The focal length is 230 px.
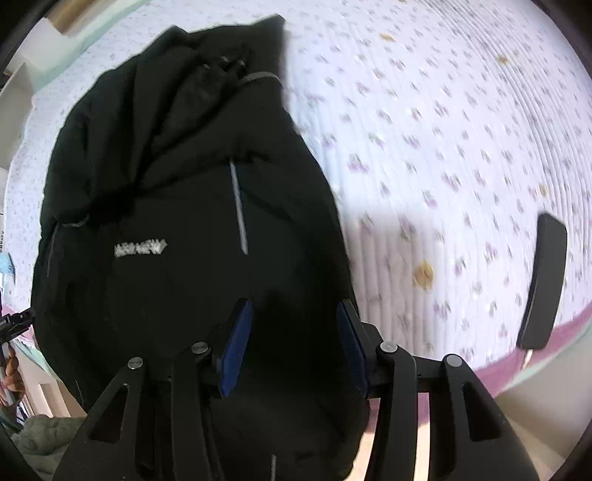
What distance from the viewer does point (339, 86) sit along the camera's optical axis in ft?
0.675

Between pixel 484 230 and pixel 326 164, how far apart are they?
0.579ft

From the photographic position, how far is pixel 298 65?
0.219 metres

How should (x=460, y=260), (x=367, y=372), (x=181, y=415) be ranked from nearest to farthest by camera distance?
(x=181, y=415) → (x=367, y=372) → (x=460, y=260)

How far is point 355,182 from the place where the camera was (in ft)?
0.642

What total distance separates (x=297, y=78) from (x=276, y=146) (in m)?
0.121

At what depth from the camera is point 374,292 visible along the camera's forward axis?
183 mm

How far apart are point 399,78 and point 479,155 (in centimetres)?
12.8

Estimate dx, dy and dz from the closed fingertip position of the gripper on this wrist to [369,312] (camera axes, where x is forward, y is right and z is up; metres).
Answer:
(0.052, 0.064, -0.019)

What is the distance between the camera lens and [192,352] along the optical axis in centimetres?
7.0

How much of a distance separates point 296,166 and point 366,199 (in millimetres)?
68

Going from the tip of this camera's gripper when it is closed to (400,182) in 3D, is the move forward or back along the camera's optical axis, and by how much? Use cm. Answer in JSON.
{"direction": "forward", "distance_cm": 5.9}

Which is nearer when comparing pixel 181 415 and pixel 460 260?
pixel 181 415

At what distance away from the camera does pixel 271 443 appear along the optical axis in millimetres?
123

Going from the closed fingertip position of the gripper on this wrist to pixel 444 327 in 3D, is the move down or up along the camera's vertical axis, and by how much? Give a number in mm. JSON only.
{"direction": "down", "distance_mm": 38}

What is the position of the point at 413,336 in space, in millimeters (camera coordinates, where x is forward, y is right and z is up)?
(173, 107, -79)

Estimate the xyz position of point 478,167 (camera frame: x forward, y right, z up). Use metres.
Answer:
(0.174, 0.201, 0.088)

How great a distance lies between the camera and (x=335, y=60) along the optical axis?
0.207 m

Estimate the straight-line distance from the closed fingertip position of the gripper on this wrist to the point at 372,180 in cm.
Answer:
13.7

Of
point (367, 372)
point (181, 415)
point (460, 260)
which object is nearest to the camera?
point (181, 415)

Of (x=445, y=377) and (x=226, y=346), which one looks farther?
(x=226, y=346)

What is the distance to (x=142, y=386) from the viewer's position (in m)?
0.050

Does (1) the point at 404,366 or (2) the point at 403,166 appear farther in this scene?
(2) the point at 403,166

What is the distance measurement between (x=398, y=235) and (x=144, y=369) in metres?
0.198

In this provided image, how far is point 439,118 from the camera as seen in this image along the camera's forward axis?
183 mm

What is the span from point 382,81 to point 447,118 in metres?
0.086

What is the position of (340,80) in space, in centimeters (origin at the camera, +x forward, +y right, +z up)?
(20.5, 5.3, 19.2)
